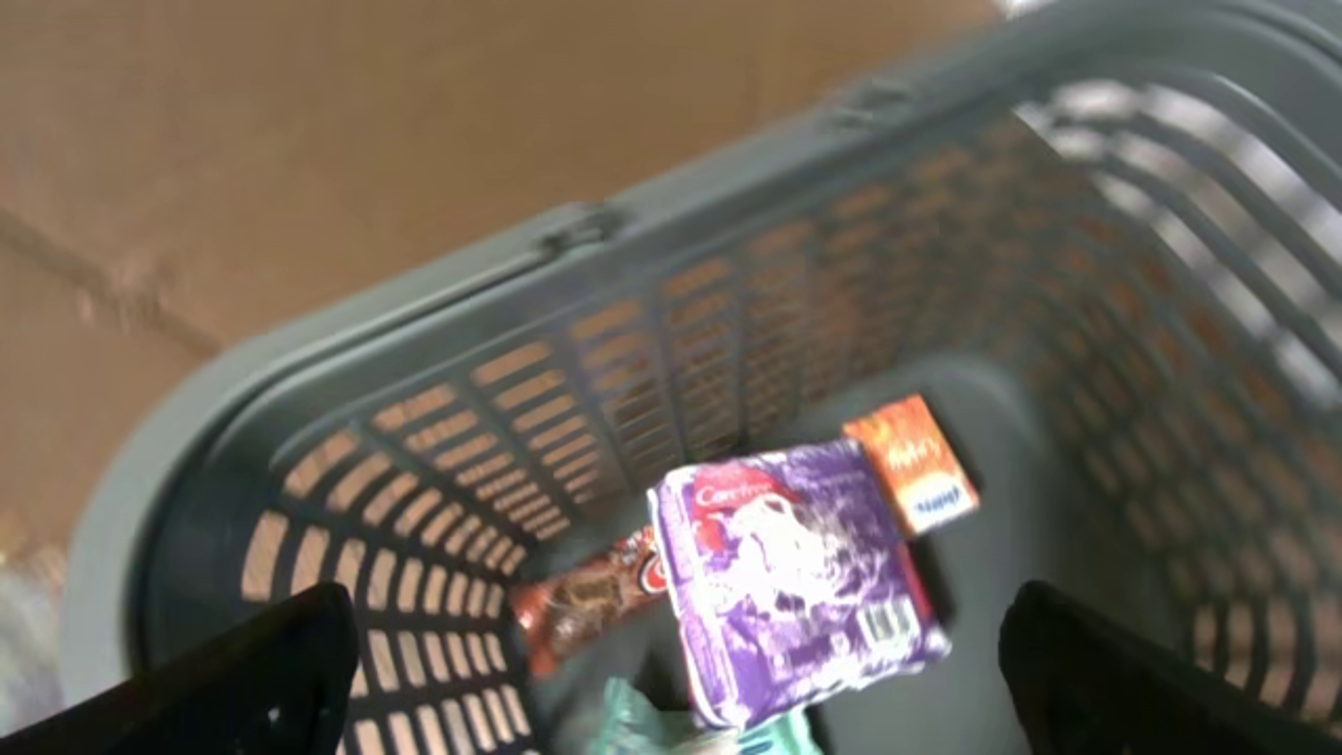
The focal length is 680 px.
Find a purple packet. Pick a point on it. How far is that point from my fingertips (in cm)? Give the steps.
Where the fingertips would meet: at (669, 619), depth ≈ 9.5 cm
Purple packet: at (808, 621), depth ≈ 31.9 cm
Forward = object depth − fingertip depth = 31.9 − 9.5 = 22.4 cm
Right of the fingertips ≈ 6.3 cm
Down from the fingertips ≈ 8.1 cm
Total distance = √(forward² + right² + down²) = √(22.4² + 6.3² + 8.1²) = 24.6 cm
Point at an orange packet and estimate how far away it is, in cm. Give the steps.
Position in the image: (929, 489)
Edge pixels: (881, 409), (945, 522)
Apparent size = √((945 − 881)² + (522 − 409)²) = 130 px
True size ≈ 7.4 cm
Depth = focal length × true size ÷ apparent size = 680 × 7.4 ÷ 130 = 38.7 cm
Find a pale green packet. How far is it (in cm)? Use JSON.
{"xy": [632, 716], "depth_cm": 35.2}
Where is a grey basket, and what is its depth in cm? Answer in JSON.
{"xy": [1064, 271], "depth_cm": 35.2}
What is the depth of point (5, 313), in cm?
43.9
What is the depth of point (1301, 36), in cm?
22.5
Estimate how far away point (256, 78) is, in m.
0.445
